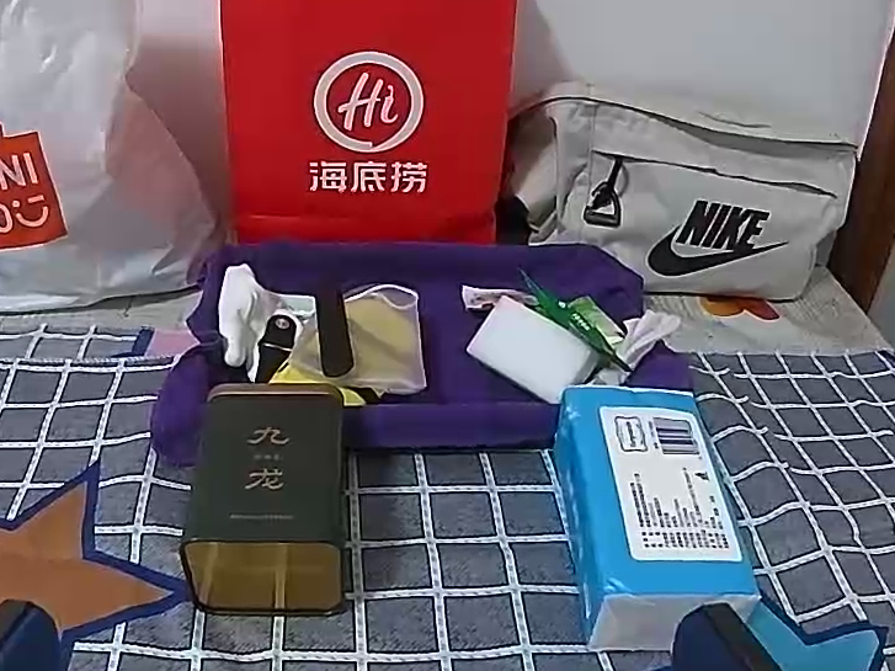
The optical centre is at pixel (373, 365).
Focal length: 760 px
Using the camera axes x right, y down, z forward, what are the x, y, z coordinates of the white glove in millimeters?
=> -87, -70, 531
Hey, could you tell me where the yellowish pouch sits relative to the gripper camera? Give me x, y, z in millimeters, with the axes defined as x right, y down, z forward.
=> 9, -38, 523
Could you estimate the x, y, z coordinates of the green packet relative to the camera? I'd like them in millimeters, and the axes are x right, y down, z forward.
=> 159, -60, 555
